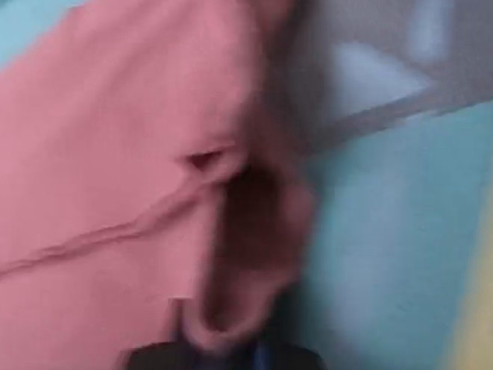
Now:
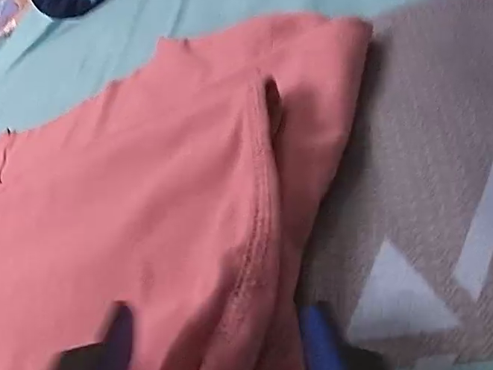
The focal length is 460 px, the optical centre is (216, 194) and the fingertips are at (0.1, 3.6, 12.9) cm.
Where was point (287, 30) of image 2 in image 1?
out of view
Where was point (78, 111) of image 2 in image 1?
[39, 42]
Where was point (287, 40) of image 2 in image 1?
out of view
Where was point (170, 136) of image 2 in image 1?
[136, 22]
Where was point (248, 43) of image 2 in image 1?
out of view
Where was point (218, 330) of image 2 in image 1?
[214, 131]
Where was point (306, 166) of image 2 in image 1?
[266, 0]
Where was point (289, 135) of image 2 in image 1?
out of view
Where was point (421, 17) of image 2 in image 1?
out of view
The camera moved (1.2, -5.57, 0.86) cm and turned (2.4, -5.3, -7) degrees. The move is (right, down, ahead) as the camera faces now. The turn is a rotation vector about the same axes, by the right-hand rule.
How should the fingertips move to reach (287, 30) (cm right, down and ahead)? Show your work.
Match in image 1: out of view, so can't triangulate
Depth by eye ≈ 21.4 cm
Right of the camera ≈ 3.5 cm
Down from the camera ≈ -8.0 cm
Offset = (right, down, depth) − fingertips = (3.5, -8.0, 21.4) − (0.1, 3.6, 12.9) = (3.4, -11.6, 8.5) cm
Between the fingers? no
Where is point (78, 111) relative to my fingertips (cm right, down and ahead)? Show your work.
Match in image 1: (39, 42)
Lens distortion: too large to triangulate
Depth by eye ≈ 32.5 cm
Right of the camera ≈ -10.2 cm
Down from the camera ≈ -6.1 cm
Offset = (right, down, depth) − fingertips = (-10.2, -6.1, 32.5) − (0.1, 3.6, 12.9) = (-10.3, -9.7, 19.6) cm
Between the fingers? no
